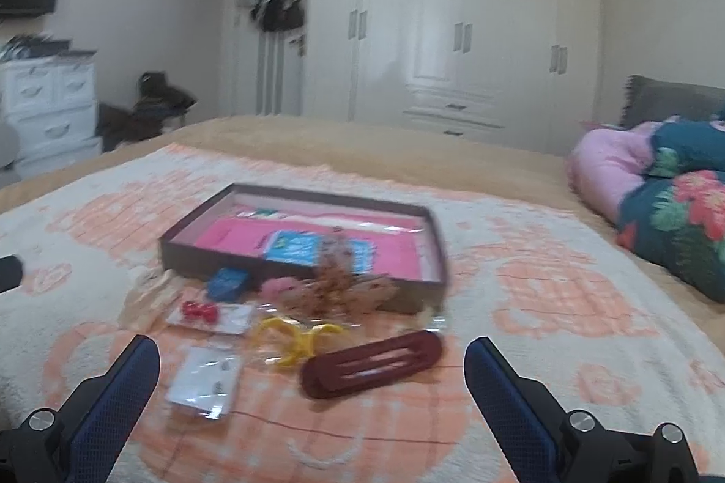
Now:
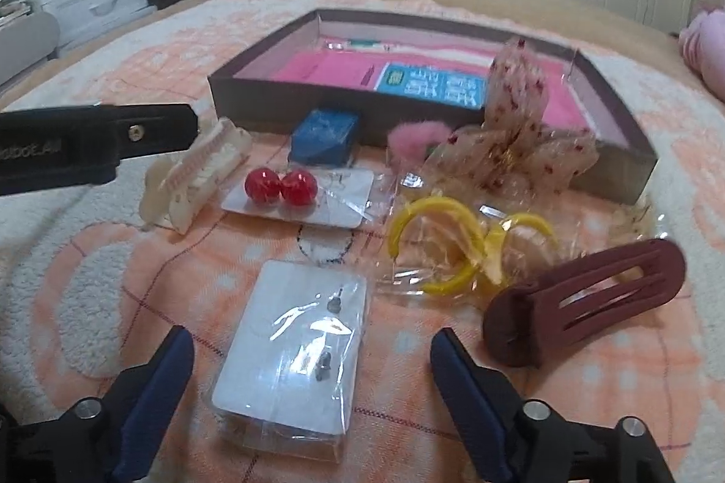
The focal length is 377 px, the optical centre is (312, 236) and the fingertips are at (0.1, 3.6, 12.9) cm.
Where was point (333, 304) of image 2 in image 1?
[224, 365]
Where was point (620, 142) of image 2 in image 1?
[437, 274]
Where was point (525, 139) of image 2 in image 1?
[342, 283]
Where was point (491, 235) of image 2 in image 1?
[305, 335]
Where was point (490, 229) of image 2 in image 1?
[306, 333]
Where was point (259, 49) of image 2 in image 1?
[190, 218]
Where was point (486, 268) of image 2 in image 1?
[306, 352]
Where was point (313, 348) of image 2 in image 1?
[213, 381]
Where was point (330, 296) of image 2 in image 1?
[222, 361]
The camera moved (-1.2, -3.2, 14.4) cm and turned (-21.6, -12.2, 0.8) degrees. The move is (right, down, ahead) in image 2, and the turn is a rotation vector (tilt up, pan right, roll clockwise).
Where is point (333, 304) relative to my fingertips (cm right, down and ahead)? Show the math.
In image 1: (224, 365)
Lens distortion: too large to triangulate
Depth by eye ≈ 12.7 cm
Right of the camera = (x - centre x) × depth / focal length = (333 - 312) × 12.7 / 377 = 0.7 cm
Down from the camera = (y - centre y) × depth / focal length = (304 - 236) × 12.7 / 377 = 2.3 cm
From the fingertips = (right, down, depth) - fingertips = (0.7, 2.3, 12.7) - (0.1, 3.6, 12.9) = (0.6, -1.3, -0.2) cm
Is that point where the fingertips would close? maybe
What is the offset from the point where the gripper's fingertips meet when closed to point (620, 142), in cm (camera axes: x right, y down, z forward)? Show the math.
In image 1: (437, 274)
Lens distortion: too large to triangulate
Depth by eye ≈ 20.4 cm
Right of the camera ≈ 23.1 cm
Down from the camera ≈ -7.1 cm
From the fingertips = (right, down, depth) - fingertips = (23.1, -7.1, 20.4) - (0.1, 3.6, 12.9) = (23.0, -10.7, 7.5) cm
Is that point where the fingertips would close? no
